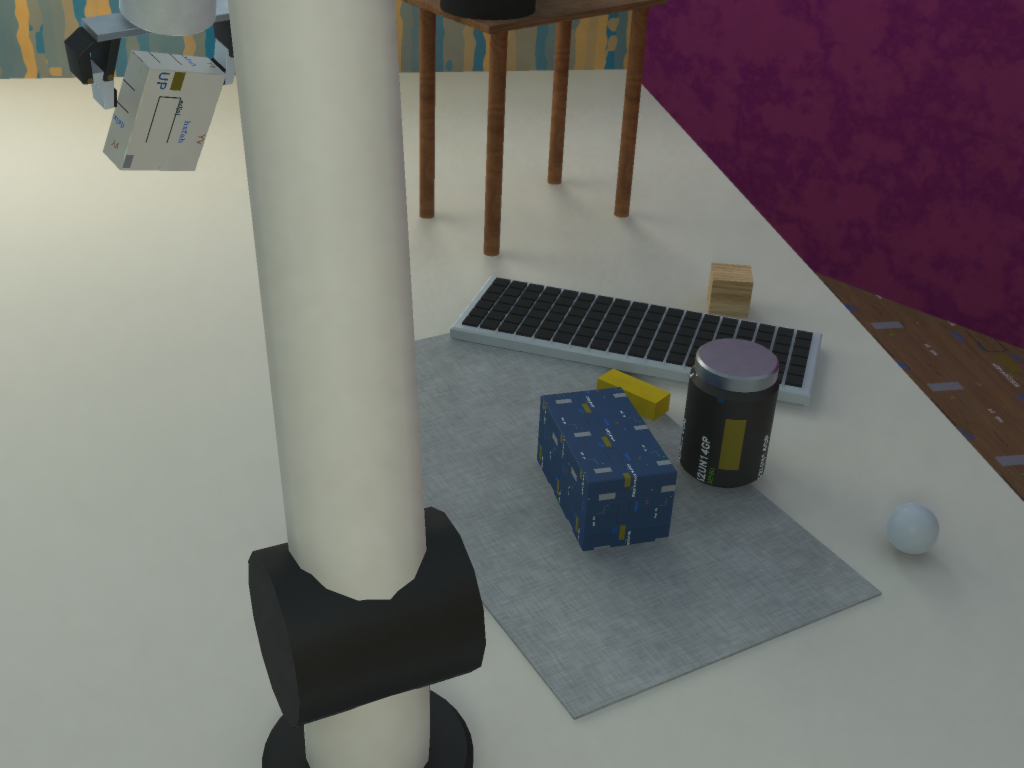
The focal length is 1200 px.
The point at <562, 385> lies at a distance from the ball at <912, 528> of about 14.1 inches.
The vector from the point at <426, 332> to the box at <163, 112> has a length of 15.9 inches.
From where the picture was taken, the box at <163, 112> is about 35.2 inches away.
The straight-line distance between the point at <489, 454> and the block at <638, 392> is 6.2 inches.
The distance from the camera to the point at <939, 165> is 126.0 inches.
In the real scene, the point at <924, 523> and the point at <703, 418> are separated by 7.4 inches, point to point.
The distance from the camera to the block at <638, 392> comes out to 43.3 inches.
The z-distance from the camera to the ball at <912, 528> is 36.4 inches.
